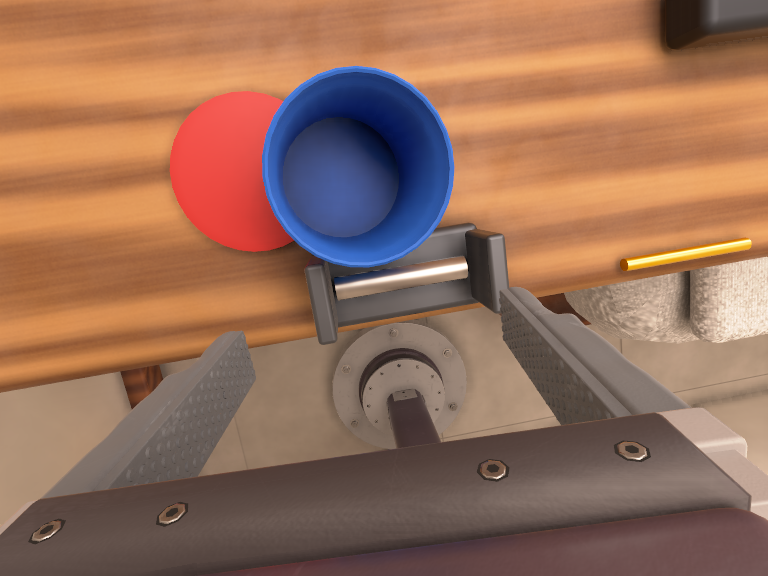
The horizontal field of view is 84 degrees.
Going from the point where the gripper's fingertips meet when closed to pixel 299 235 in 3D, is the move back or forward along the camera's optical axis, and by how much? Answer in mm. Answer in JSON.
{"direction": "forward", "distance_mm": 24}

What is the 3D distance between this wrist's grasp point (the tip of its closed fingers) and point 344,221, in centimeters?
13.0

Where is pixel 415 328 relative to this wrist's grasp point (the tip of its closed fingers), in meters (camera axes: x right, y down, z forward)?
(0.086, 0.084, 0.910)

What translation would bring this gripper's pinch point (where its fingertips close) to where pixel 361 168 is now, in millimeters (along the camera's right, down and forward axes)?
(-11, -102, 104)

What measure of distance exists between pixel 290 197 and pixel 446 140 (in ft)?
0.391

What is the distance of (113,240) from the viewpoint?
0.941 ft

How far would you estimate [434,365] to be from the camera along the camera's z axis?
1.095 m

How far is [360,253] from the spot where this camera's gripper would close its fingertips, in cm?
5.6

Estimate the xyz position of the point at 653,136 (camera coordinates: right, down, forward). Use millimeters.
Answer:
(198, -111, 310)

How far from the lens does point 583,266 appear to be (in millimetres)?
325

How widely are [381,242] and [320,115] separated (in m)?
0.089

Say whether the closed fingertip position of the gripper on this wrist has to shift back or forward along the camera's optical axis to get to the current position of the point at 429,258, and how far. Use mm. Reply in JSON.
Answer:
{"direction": "forward", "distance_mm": 115}

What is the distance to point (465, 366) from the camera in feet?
3.868

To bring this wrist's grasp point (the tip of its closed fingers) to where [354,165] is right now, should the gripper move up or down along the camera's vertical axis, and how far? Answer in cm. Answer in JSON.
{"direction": "up", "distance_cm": 10.4}

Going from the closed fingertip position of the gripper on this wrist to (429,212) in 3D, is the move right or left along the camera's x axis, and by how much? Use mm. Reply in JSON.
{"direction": "right", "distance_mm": 28}

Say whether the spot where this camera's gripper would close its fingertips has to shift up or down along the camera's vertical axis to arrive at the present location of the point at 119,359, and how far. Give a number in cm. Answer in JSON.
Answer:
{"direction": "down", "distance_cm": 3.1}

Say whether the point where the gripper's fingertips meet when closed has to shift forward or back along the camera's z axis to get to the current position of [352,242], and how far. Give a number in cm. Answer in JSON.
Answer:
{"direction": "forward", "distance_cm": 8.4}

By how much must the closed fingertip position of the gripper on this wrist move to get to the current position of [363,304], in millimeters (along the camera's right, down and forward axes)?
(-10, -9, 116)

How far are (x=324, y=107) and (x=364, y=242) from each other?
8.0cm

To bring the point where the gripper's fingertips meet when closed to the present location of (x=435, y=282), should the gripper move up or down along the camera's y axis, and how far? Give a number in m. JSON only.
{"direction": "up", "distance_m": 0.024}
